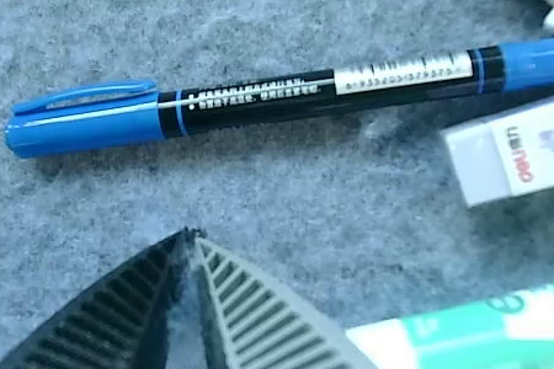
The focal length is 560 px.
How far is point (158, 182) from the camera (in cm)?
13.7
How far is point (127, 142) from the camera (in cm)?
13.4
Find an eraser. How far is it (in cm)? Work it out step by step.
Pixel: (525, 159)
Edge pixels: (520, 109), (544, 189)
Size in the image = √((544 - 520)² + (189 - 109)²) = 84 px
True size ≈ 1.7 cm
Distance from the camera = focal length · true size / size in the image = 560 · 1.7 / 84 = 11.3 cm
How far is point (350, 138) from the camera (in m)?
0.13
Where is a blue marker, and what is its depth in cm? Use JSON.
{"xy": [303, 94], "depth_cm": 12.6}
